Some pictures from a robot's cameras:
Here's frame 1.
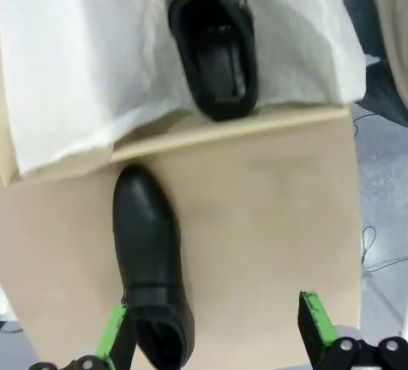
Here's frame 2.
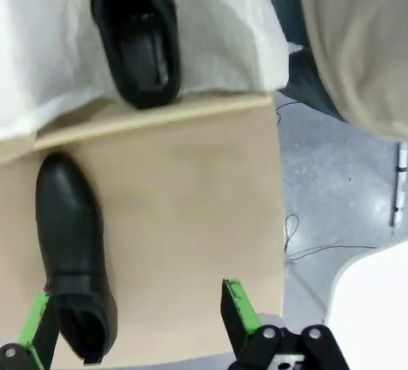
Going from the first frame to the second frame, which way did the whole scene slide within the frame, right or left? Left
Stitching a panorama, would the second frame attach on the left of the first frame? No
